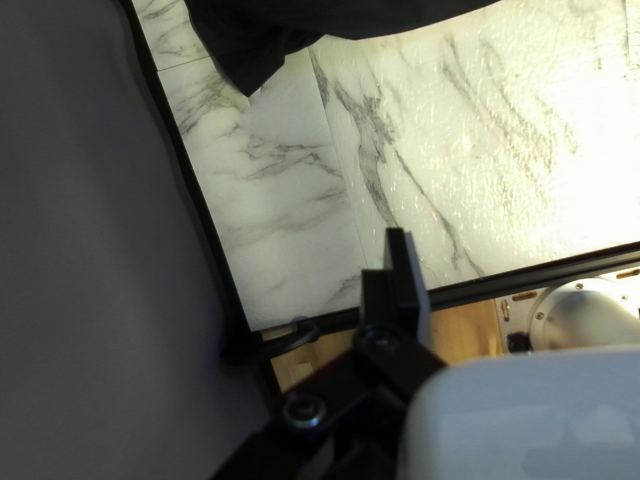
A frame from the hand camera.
[request] Camera-to-surface at (167, 386) range?
a: 76.0 centimeters
b: 129.2 centimeters
c: 44.7 centimeters
d: 26.3 centimeters
[reply] c: 44.7 centimeters
[request] Which is the more faraway one, the surface at (157, 64) or the surface at (14, 244)?
a: the surface at (14, 244)
b: the surface at (157, 64)
[reply] b: the surface at (157, 64)
[request] What distance is the surface at (182, 415) from the camera at?
a: 126.8 centimeters
b: 45.9 centimeters
c: 76.3 centimeters
[reply] b: 45.9 centimeters
[request] please estimate depth for the surface at (369, 82)
a: 165.2 centimeters
b: 27.5 centimeters
c: 90.8 centimeters
d: 49.9 centimeters
[reply] d: 49.9 centimeters
[request] Compute the depth of the surface at (46, 356) in camera coordinates.
a: 20.8 centimeters
b: 78.2 centimeters
c: 50.3 centimeters
d: 32.3 centimeters
[reply] d: 32.3 centimeters
[request] Depth of the surface at (150, 442) from the viewer?
a: 40.7 centimeters
b: 75.9 centimeters
c: 21.8 centimeters
d: 141.6 centimeters
[reply] a: 40.7 centimeters
